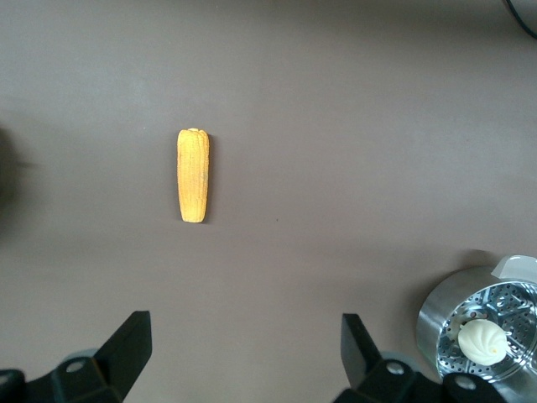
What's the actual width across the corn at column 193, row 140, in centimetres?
~4.9 cm

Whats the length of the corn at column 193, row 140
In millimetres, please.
~153 mm

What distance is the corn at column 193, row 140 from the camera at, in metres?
~0.520 m

